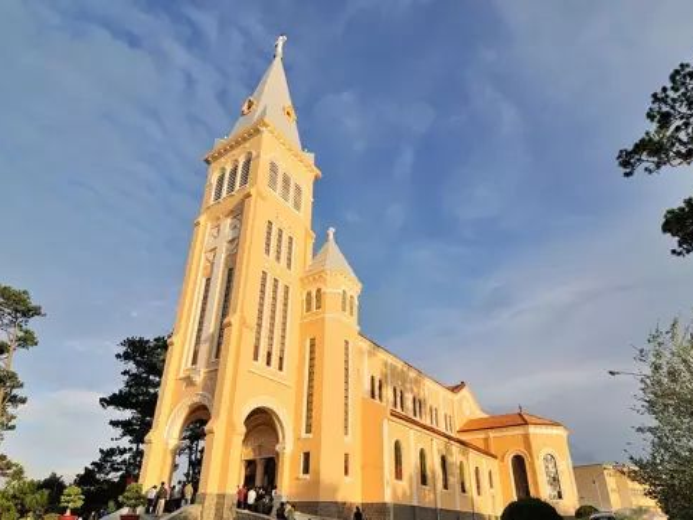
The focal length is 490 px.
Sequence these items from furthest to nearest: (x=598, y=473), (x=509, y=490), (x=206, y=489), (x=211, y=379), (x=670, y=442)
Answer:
(x=598, y=473), (x=509, y=490), (x=211, y=379), (x=206, y=489), (x=670, y=442)

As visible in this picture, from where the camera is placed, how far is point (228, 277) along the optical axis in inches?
1103

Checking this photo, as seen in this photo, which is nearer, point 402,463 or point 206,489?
point 206,489

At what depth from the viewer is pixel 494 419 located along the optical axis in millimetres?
43224

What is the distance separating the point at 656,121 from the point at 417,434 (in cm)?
2080

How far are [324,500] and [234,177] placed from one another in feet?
65.7

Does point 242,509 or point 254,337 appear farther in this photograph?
point 254,337

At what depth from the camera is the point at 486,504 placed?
3518cm

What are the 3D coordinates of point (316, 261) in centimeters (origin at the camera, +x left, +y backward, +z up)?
(197, -3163, -9)

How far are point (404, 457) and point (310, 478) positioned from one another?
5878 mm

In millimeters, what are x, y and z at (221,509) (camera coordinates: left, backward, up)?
(5296, -20692, -10501)

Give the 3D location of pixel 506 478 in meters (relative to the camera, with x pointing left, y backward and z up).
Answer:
(-12.62, -38.97, -17.33)

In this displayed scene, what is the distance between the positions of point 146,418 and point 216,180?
667 inches

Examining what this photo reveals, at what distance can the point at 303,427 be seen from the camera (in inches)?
1008

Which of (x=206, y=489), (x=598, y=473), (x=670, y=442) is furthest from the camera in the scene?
(x=598, y=473)

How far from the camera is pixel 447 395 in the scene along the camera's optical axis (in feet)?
143

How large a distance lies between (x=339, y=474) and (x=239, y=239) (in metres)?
13.5

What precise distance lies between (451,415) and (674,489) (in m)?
32.9

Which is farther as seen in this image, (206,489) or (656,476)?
(206,489)

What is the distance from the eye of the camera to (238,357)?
78.0 feet

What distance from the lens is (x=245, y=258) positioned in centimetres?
2658

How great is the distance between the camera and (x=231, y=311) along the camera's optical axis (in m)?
25.2

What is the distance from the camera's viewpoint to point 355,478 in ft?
83.5
